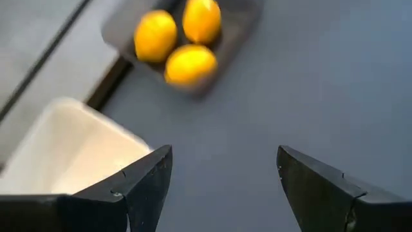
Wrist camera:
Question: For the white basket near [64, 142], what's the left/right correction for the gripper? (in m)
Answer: left 0.197

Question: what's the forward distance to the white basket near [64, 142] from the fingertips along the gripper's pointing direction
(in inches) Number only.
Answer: 5.7

